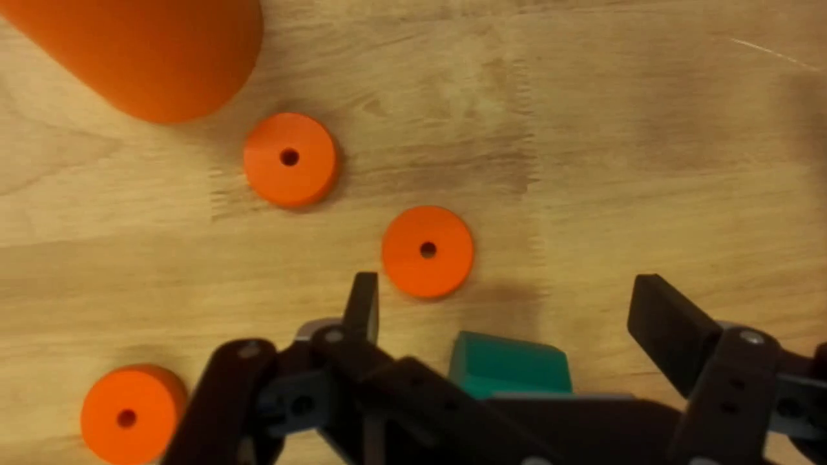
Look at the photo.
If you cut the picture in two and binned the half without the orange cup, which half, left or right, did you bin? right
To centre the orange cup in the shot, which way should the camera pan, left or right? left
